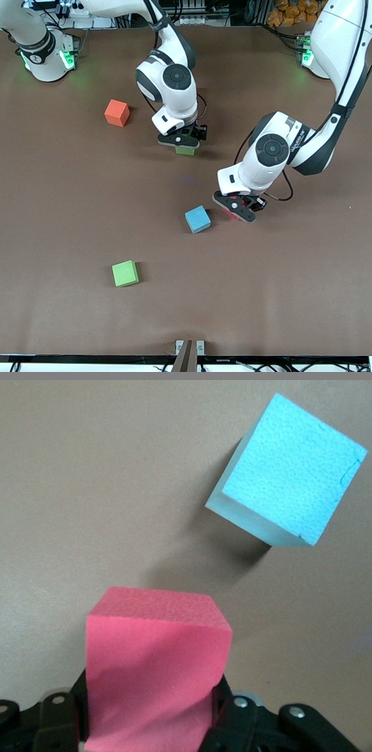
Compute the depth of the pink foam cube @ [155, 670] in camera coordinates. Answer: 0.118 m
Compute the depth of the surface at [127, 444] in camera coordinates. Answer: 0.207 m
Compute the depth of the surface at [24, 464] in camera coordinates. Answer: 0.202 m
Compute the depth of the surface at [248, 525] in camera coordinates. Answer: 0.198 m
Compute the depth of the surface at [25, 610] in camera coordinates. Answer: 0.209 m
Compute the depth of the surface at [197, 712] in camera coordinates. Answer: 0.123 m
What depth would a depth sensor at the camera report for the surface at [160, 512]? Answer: 0.213 m
